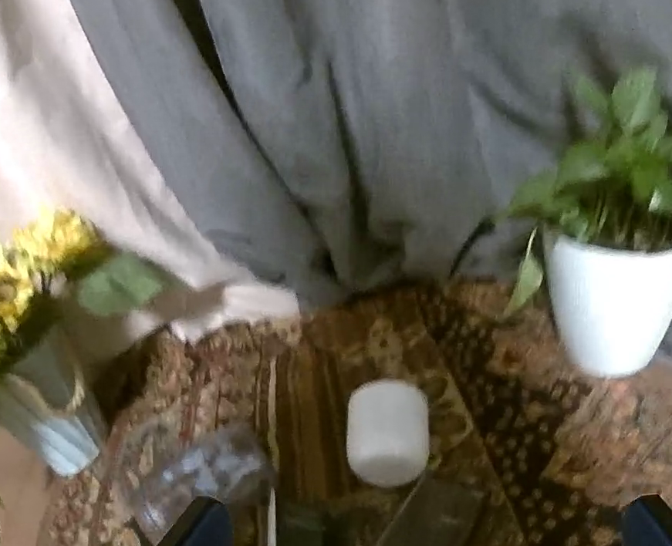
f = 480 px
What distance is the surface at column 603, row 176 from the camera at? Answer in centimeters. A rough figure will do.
approx. 30 centimeters
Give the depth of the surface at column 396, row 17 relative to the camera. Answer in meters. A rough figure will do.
approx. 0.34 meters
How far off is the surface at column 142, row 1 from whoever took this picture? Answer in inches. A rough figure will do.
approx. 14 inches
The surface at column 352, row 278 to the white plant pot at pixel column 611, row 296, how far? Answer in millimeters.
approx. 284 millimeters
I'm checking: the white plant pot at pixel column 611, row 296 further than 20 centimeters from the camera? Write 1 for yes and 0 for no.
1
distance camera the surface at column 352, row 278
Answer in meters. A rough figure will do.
approx. 0.54 meters
